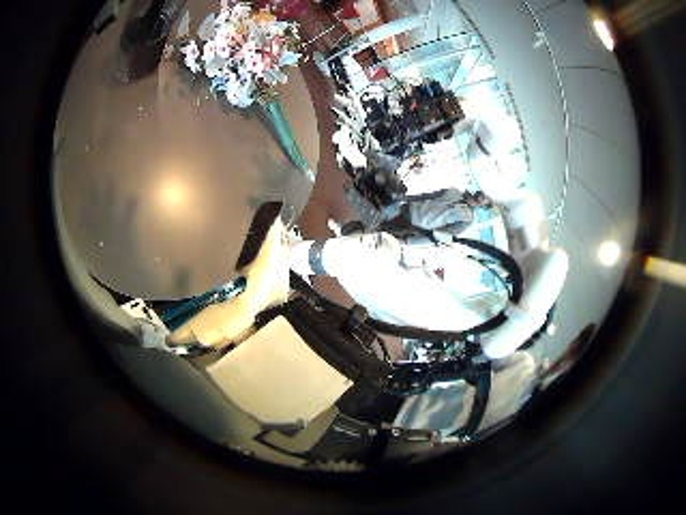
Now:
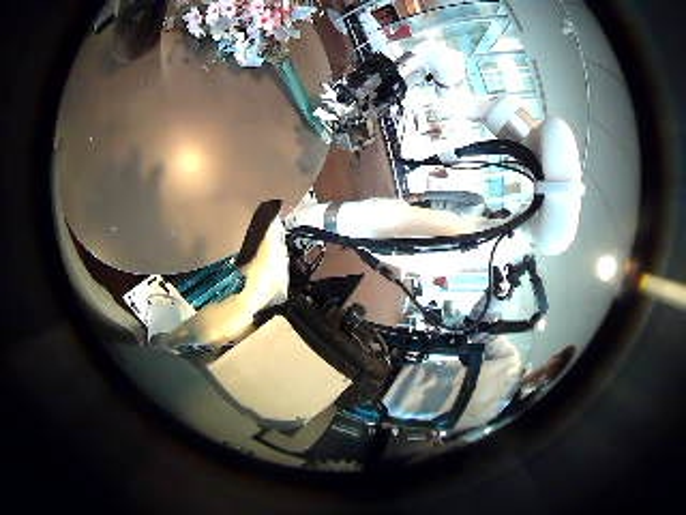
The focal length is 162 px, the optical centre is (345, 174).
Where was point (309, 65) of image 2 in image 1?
[295, 106]
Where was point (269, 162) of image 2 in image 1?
[253, 197]
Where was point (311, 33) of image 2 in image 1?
[297, 77]
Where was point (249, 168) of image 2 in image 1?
[235, 203]
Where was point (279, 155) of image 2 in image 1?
[264, 192]
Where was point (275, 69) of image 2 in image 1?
[262, 109]
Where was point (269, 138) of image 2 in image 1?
[254, 175]
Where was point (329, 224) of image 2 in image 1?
[314, 259]
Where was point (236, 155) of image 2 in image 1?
[223, 189]
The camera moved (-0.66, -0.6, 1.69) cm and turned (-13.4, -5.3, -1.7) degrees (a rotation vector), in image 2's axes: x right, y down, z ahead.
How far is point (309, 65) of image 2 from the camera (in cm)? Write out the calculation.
In image 1: (295, 106)
Lens distortion: too large to triangulate
Depth by eye ~ 46.2 cm
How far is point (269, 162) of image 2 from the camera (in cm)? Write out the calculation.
In image 1: (253, 197)
Lens distortion: too large to triangulate
Depth by eye ~ 33.4 cm
